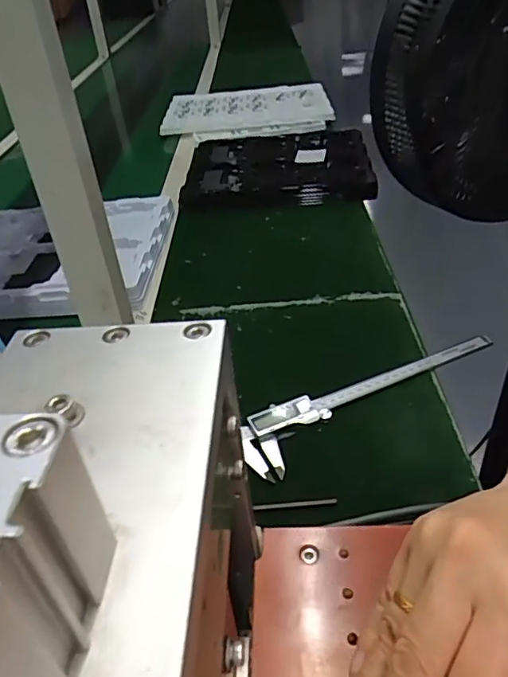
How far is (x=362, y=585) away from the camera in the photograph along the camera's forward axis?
0.253 metres

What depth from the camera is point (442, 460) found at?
44.4cm

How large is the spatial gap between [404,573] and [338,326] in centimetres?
42.4

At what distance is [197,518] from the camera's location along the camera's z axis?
132mm

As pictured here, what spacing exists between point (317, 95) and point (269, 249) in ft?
2.462

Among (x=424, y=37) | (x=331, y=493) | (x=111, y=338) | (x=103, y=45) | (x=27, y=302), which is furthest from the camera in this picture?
(x=103, y=45)

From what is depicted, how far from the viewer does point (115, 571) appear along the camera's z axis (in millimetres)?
123

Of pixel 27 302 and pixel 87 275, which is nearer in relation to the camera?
pixel 87 275

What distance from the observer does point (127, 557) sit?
12.5 cm

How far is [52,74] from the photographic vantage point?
395 mm

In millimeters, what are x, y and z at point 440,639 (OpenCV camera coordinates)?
(64, 103, 185)

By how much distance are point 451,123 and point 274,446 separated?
15.04 inches

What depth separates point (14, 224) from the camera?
2.714ft

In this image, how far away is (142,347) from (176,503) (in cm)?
6.9

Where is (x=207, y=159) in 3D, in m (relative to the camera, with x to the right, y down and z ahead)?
(-0.085, -0.326, 0.989)

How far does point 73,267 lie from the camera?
49.0 centimetres

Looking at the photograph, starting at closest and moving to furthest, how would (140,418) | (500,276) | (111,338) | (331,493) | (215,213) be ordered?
1. (140,418)
2. (111,338)
3. (331,493)
4. (500,276)
5. (215,213)

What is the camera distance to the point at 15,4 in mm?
363

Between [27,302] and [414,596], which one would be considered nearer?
[414,596]

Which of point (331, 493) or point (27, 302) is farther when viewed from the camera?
point (27, 302)

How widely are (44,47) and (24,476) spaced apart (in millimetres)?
388

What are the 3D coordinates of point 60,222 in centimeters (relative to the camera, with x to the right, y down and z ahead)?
(-16.5, -9.9, 46.3)

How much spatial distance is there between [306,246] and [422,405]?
0.335m
